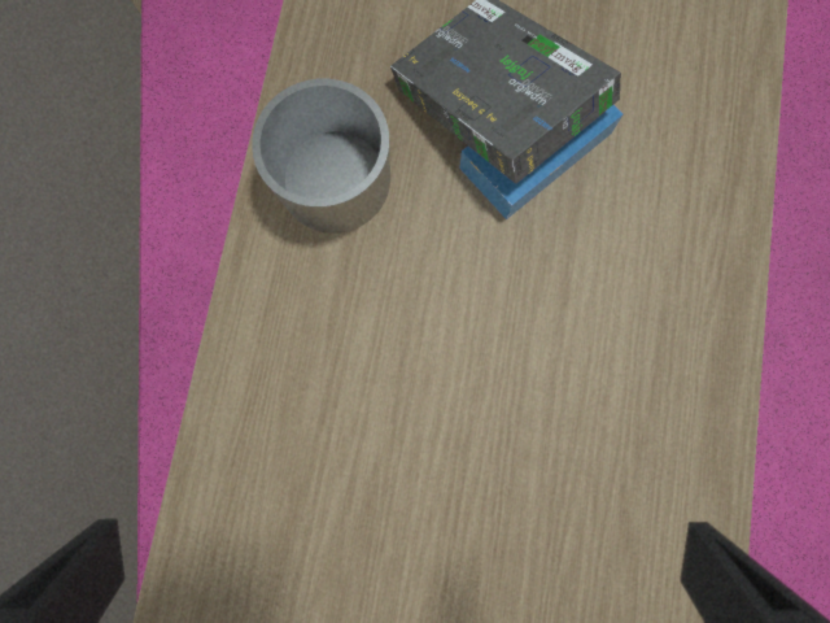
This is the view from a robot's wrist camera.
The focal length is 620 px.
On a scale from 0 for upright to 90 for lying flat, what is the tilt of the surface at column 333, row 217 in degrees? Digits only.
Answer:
3
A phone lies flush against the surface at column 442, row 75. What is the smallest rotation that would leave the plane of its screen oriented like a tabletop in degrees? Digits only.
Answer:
20
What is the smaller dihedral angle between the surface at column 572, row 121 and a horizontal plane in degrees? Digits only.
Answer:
69
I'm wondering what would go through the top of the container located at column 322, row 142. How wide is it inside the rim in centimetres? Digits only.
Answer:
5
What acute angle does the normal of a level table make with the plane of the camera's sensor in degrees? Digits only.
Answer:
79
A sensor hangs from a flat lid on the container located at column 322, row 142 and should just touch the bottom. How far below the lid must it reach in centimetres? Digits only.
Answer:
4
